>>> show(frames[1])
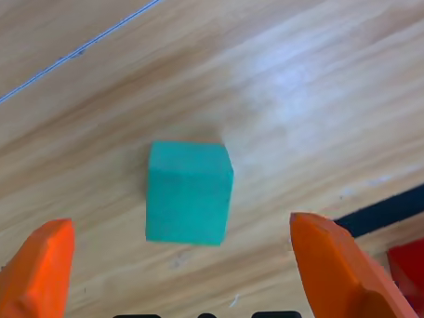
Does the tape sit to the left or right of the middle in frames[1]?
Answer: Right
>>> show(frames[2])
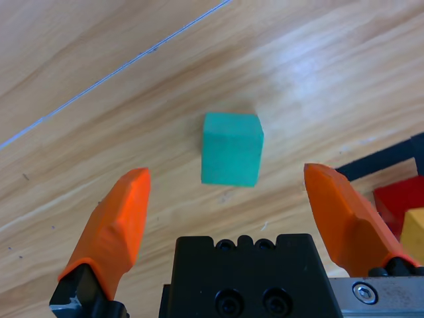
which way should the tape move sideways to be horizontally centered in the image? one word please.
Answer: Left
